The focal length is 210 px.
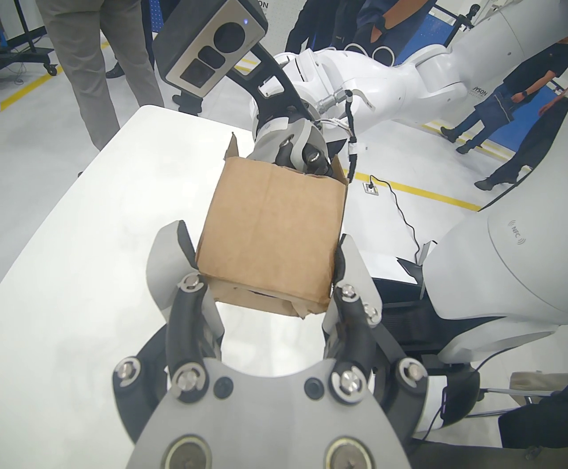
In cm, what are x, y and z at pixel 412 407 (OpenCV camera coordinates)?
(4.4, 5.3, 6.2)

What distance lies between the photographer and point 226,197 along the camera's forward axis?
11.7 cm

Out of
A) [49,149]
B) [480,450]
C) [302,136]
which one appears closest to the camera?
[302,136]

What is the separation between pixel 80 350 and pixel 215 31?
37.5 cm

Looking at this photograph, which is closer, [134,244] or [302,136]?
[302,136]

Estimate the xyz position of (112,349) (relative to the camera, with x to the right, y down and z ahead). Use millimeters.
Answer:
(-215, 150, 274)

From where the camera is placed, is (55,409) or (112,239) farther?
(112,239)

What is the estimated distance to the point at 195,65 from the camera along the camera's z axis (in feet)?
0.401

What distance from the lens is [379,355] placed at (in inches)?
2.98

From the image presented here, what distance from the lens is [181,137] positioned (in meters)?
0.560

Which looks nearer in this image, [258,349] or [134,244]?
[258,349]

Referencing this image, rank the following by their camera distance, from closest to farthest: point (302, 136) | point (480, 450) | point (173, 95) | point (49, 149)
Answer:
1. point (302, 136)
2. point (480, 450)
3. point (49, 149)
4. point (173, 95)

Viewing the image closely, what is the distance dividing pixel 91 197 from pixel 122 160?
0.120m

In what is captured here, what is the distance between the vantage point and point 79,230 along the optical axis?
351 mm

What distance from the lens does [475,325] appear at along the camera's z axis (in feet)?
1.281

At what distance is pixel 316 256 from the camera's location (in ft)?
0.371

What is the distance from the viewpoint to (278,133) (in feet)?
0.561

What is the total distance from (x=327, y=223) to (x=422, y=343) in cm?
78.4

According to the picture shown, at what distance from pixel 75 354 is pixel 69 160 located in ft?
4.673

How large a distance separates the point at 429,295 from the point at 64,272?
68.1cm

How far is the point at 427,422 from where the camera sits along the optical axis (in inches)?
21.25

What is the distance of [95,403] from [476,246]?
23.72 inches

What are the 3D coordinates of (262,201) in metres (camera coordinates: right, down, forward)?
(-0.005, -0.020, 0.117)
